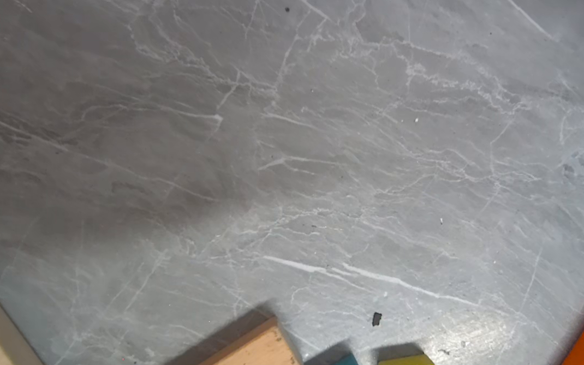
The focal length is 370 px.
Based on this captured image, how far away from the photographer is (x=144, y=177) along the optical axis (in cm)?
18.5

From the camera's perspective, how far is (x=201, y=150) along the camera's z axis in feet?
0.61

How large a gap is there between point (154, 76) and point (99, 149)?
40 mm

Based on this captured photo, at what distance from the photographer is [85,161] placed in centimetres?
18.5

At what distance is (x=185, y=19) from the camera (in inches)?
7.37

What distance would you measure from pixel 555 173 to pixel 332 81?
0.14m

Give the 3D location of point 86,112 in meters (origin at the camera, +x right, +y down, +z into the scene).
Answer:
(-0.089, -0.027, 0.185)

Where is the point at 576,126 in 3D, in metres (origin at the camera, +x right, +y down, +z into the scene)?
(0.165, -0.031, 0.194)

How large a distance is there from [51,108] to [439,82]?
7.20 inches

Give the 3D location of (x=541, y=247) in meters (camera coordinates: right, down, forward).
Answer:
(0.147, 0.035, 0.193)

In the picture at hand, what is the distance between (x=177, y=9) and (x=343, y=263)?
0.14 m

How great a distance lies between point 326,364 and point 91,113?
0.16m

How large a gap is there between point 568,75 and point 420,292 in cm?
14.3

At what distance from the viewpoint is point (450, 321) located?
191mm

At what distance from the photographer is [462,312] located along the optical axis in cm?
19.1

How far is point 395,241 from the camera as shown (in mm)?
189

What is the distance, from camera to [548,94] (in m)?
0.19

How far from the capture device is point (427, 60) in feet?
0.63
